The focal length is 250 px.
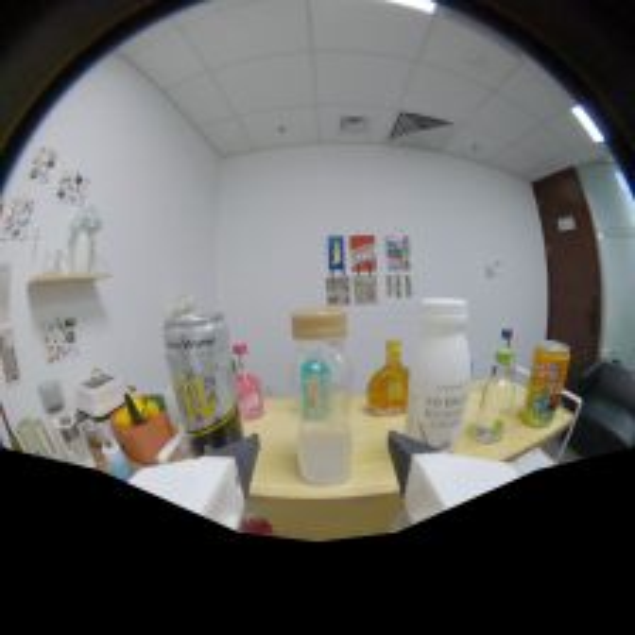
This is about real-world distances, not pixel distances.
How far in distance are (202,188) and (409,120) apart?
68.78 inches

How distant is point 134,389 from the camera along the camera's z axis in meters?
0.73

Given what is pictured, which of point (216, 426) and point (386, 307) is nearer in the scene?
point (216, 426)

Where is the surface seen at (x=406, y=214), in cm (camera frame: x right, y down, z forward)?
(76.1, -90.0, 188.7)

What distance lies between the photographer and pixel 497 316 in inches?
77.25

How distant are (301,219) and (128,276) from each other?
4.641 feet

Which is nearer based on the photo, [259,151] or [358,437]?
[358,437]

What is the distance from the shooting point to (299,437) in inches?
6.93

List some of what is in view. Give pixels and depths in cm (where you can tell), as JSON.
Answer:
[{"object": "glass flask", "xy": [494, 403]}, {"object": "amber bottle", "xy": [389, 378], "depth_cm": 28.3}, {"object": "pale wooden shelf", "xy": [66, 279]}, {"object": "vent", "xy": [420, 126], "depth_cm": 140.7}, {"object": "yellow can", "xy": [545, 384]}, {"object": "white bottle", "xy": [440, 372], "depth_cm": 15.9}]

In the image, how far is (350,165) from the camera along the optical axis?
185.4 cm

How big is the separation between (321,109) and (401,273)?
4.872 feet

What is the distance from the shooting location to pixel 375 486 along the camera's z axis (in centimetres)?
16.7

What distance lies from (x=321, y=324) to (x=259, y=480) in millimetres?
150

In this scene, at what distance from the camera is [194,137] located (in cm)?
130.8

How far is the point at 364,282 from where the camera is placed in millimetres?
1970

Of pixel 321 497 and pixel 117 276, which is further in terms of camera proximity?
pixel 117 276

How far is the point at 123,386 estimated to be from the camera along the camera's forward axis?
0.64 m

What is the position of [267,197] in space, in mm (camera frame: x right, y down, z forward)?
(-426, -1048, 1913)
